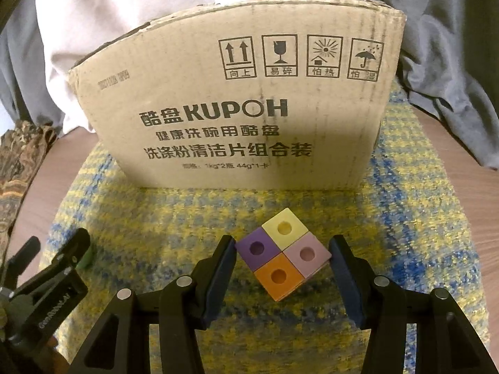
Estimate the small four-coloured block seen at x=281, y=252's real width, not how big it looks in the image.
Around 3.8 cm across.

